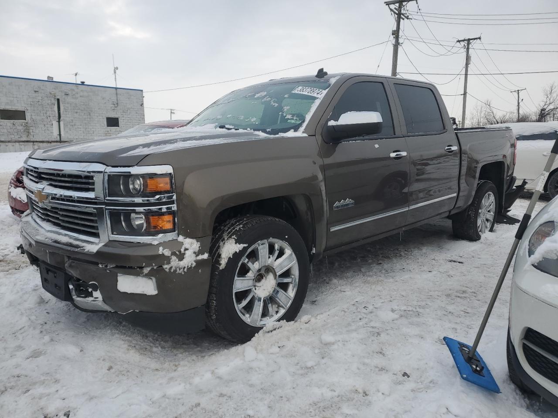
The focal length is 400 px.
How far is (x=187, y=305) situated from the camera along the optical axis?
2258 millimetres

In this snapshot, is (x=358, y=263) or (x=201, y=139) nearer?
(x=201, y=139)

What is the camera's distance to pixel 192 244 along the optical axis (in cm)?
221

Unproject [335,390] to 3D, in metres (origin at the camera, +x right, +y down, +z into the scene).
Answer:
(0.30, 0.97, 2.11)

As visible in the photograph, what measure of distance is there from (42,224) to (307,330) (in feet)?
6.25

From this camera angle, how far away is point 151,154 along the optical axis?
2.15 metres

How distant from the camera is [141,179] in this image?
210cm

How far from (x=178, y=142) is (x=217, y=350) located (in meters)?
1.37

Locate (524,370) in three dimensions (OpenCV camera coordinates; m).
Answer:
(1.14, 0.76, 1.85)

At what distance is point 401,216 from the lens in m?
3.75

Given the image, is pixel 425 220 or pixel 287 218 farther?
pixel 425 220

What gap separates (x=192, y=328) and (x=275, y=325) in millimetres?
597

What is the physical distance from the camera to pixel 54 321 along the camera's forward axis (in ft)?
9.29

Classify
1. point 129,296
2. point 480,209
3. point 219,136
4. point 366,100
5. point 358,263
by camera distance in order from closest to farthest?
point 129,296, point 219,136, point 366,100, point 358,263, point 480,209

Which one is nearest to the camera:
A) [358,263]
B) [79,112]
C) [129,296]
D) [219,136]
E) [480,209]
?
[129,296]

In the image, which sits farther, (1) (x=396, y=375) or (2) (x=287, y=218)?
(2) (x=287, y=218)

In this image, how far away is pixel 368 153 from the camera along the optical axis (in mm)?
3270

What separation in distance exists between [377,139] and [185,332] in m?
2.22

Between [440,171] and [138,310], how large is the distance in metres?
3.28

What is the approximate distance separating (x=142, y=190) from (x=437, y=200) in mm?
3184

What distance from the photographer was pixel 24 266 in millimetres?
3885

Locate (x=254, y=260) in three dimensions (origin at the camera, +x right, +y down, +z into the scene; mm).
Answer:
(-159, 334, 2568)

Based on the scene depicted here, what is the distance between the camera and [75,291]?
2.34 m
